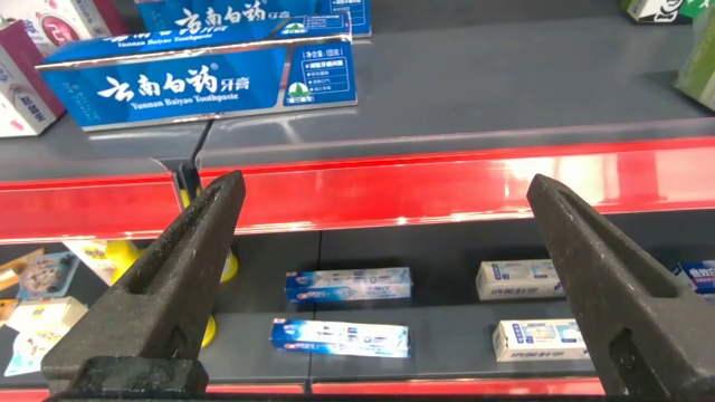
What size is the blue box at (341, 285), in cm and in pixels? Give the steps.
Physical size ≈ 20.8 cm
Edges: (285, 288), (410, 282)
Size in pixels = √((410 - 285)² + (288 - 282)²) = 125 px
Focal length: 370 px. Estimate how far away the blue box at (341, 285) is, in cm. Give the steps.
Distance from the camera = focal length · physical size / size in pixels = 370 · 20.8 / 125 = 61.6 cm
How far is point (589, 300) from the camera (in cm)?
9.1
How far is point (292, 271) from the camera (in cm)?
66.0
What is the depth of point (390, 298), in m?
0.612
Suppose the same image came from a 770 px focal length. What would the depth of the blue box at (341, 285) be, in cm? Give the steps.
Distance from the camera = focal length · physical size / size in pixels = 770 · 20.8 / 125 = 128.1 cm
